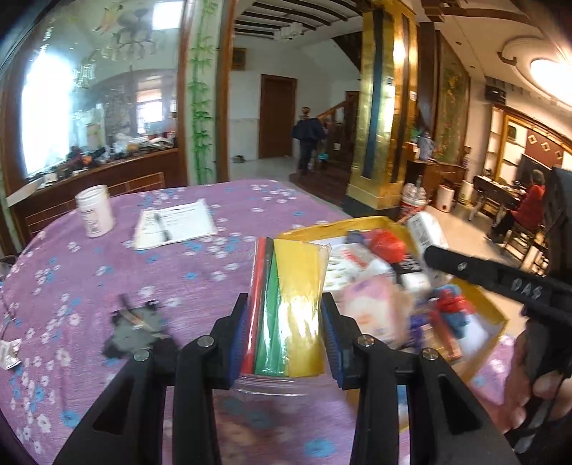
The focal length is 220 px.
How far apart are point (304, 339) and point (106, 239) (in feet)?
1.636

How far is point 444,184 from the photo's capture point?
296.4 cm

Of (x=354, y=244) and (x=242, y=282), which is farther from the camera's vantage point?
(x=354, y=244)

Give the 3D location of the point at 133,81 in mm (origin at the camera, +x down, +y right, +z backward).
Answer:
(-892, -847, -755)

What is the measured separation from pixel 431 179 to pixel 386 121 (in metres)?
1.336

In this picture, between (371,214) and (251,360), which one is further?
(371,214)

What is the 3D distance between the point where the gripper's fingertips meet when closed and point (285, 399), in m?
0.118

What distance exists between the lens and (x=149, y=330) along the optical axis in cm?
16.0

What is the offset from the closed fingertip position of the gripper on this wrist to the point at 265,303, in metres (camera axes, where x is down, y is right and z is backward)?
(-0.004, -0.010, 0.024)

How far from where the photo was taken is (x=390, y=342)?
0.160 m

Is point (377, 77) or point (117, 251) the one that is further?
point (377, 77)

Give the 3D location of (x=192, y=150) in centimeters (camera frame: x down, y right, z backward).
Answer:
(-55.3, -57.0, -117.7)

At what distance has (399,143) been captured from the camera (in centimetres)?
179.0

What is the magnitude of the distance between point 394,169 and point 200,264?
2147 mm

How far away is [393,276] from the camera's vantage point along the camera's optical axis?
0.894 feet

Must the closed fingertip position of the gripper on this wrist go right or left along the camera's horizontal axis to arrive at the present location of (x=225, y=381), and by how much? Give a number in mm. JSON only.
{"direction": "left", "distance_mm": 21}

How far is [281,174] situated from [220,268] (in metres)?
3.578

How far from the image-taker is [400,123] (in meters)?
1.675

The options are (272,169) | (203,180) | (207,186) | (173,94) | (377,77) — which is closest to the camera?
(207,186)

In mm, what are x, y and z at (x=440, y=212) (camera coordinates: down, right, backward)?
(-458, 2441, -2816)

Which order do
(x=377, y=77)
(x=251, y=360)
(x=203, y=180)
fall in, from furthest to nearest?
(x=377, y=77)
(x=203, y=180)
(x=251, y=360)

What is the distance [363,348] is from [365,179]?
2.252 m

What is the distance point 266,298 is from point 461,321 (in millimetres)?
257

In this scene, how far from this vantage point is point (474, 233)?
91.89 inches

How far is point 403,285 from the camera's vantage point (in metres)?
0.256

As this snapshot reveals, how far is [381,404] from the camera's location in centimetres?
4.6

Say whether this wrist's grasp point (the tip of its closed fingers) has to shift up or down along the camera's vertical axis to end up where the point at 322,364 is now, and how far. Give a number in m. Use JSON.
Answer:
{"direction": "down", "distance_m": 0.024}
